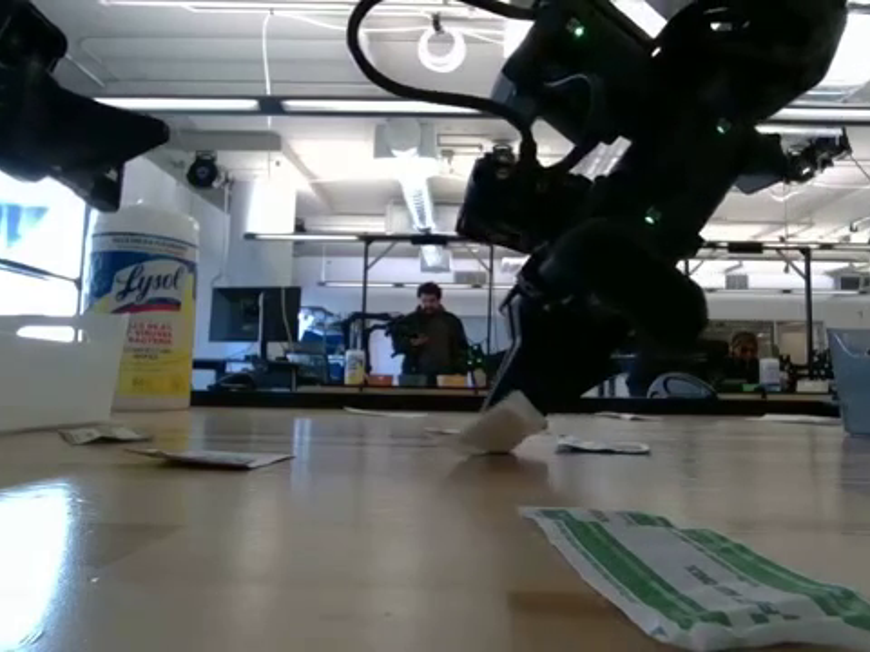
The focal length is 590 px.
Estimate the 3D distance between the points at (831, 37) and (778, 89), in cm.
4.0
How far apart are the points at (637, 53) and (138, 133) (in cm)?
29.7
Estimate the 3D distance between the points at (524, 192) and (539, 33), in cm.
8.1
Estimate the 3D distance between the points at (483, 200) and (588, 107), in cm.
7.0
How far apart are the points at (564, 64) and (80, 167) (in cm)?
30.9
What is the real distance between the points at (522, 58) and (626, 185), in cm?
7.9
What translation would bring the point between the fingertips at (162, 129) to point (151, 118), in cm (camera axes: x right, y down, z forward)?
-0.4, -0.5, -0.5
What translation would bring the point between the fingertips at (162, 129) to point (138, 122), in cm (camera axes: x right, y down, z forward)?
-1.1, -0.2, -0.7
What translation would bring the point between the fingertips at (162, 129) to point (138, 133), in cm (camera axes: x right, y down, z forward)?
-1.1, 0.5, -0.8
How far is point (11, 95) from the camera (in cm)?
33.9
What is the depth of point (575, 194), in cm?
28.7
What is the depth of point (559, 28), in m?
0.280
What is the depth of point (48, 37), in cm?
39.4
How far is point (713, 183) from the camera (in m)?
0.289
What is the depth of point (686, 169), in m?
0.284
